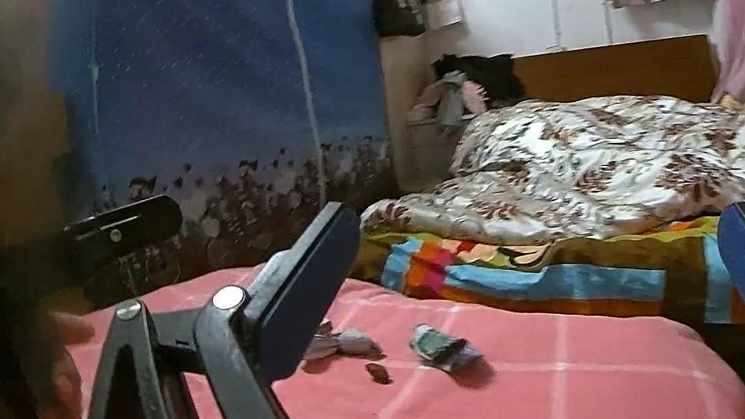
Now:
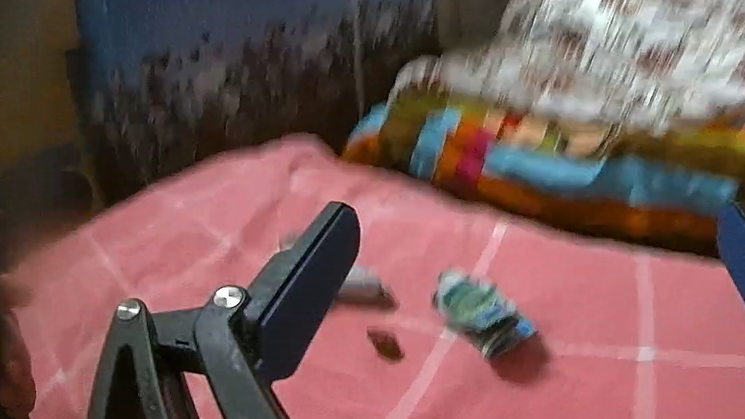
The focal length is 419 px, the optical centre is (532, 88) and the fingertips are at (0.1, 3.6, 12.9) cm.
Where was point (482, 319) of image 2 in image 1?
[444, 345]
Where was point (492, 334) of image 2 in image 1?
[449, 356]
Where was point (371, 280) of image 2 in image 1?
[364, 338]
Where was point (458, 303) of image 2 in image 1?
[427, 344]
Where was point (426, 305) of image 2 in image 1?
[406, 350]
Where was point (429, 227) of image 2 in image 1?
[404, 308]
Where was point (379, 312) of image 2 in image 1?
[371, 359]
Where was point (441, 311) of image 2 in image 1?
[416, 351]
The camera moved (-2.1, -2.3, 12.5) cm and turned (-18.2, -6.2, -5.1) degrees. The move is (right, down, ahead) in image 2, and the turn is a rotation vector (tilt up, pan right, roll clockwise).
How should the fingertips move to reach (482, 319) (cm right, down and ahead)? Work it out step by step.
Match in image 1: (444, 345)
Lens distortion: too large to triangulate
Depth ≈ 18.2 cm
Right of the camera ≈ -2.5 cm
Down from the camera ≈ 11.3 cm
Offset = (right, down, depth) - fingertips = (-2.5, 11.3, 18.2) - (0.1, 3.6, 12.9) = (-2.6, 7.7, 5.3) cm
Between the fingers? no
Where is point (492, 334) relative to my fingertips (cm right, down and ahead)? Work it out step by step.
Match in image 1: (449, 356)
Lens distortion: too large to triangulate
Depth ≈ 17.7 cm
Right of the camera ≈ -1.9 cm
Down from the camera ≈ 11.9 cm
Offset = (right, down, depth) - fingertips = (-1.9, 11.9, 17.7) - (0.1, 3.6, 12.9) = (-2.0, 8.3, 4.8) cm
Between the fingers? no
